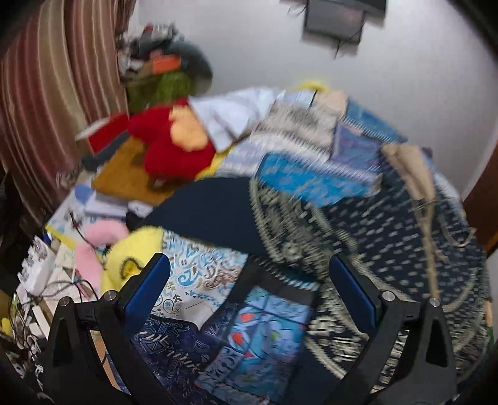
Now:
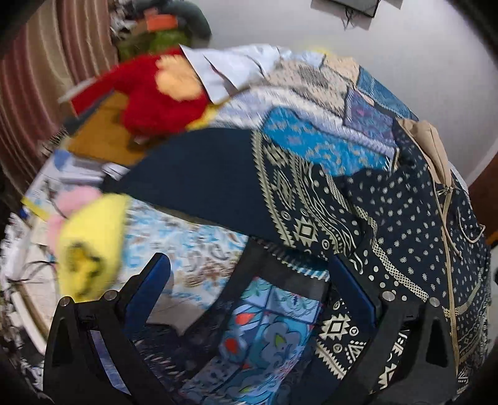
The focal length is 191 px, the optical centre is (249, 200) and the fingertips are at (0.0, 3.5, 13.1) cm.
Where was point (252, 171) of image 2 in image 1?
[249, 210]
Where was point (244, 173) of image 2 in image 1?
[242, 211]
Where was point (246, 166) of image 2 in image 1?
[244, 206]
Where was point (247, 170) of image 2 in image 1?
[245, 209]
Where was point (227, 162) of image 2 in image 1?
[230, 204]
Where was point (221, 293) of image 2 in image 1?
[229, 295]
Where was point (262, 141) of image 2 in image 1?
[257, 185]
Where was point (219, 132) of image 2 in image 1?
[223, 180]
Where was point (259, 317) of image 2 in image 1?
[259, 316]
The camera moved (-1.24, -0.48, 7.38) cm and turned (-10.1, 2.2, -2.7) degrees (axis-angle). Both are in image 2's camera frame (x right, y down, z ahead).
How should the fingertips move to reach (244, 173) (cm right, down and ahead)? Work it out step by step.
Same point in image 1: (242, 211)
Lens distortion: small
Corrected for the turn = (242, 211) rotated by (10.1, -2.2, 2.7) degrees = (235, 177)
Disparity in x = 235 - 244 = -9 px, too small to triangulate
Estimated depth: about 19.4 cm
Right of the camera = (x - centre x) * depth / focal length = (244 - 249) * 19.4 / 191 = -0.5 cm
Down from the camera = (y - centre y) * depth / focal length = (173 - 200) * 19.4 / 191 = -2.7 cm
From the fingertips = (right, down, depth) - fingertips = (-0.5, -2.7, 19.4) - (0.0, 3.5, 13.1) = (-0.5, -6.2, 6.3) cm
Between the fingers? no
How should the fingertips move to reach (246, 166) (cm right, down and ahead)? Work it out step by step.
Same point in image 1: (244, 206)
Lens distortion: small
Corrected for the turn = (244, 206) rotated by (10.1, -2.2, 2.7) degrees = (237, 172)
Disparity in x = 237 - 246 = -9 px, too small to triangulate
Estimated depth: about 19.9 cm
Right of the camera = (x - centre x) * depth / focal length = (246 - 249) * 19.9 / 191 = -0.3 cm
Down from the camera = (y - centre y) * depth / focal length = (166 - 200) * 19.9 / 191 = -3.5 cm
From the fingertips = (right, down, depth) - fingertips = (-0.3, -3.5, 19.9) - (0.0, 3.5, 13.1) = (-0.3, -7.0, 6.8) cm
Between the fingers? no
